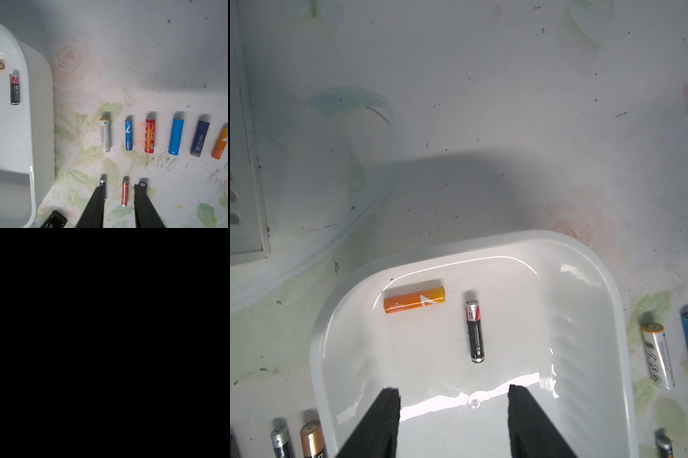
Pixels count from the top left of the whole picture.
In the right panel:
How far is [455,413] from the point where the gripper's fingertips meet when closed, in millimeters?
124

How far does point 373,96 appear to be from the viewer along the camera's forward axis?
18.0cm

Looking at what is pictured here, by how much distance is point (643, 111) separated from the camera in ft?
0.661

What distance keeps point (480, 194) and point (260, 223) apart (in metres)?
0.152

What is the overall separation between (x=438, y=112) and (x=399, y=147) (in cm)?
3.5

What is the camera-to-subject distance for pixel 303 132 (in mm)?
175

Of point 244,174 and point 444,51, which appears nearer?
point 244,174

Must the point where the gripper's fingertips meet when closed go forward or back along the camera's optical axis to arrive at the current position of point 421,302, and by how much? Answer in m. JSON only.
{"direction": "forward", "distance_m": 0.087}

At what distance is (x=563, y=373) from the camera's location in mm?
198

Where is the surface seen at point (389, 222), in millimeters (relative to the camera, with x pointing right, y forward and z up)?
(-50, 183, 4)

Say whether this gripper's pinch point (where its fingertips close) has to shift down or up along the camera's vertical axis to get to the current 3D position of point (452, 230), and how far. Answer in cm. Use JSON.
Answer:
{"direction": "up", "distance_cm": 5.3}

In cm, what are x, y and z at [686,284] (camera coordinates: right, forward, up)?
(18.5, 21.0, -4.3)

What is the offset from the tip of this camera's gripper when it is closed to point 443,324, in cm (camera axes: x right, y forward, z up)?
(-1.0, 9.6, -1.2)

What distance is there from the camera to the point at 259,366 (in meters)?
0.179

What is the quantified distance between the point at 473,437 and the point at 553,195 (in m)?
0.184

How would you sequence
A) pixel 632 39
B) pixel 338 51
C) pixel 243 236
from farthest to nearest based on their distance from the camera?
pixel 632 39 > pixel 338 51 > pixel 243 236

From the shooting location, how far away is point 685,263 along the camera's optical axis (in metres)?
0.210

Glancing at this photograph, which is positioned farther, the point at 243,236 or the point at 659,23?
the point at 659,23

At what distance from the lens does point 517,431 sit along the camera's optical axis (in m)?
0.076

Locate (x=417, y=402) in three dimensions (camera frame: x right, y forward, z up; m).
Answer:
(-0.031, 0.186, -0.122)

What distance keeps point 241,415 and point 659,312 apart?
331 mm

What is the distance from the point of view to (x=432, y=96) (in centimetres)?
18.4

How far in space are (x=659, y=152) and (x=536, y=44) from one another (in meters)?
0.120

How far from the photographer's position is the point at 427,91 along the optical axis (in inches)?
7.23

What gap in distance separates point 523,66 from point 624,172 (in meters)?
0.106

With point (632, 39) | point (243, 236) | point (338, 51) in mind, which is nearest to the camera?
point (243, 236)
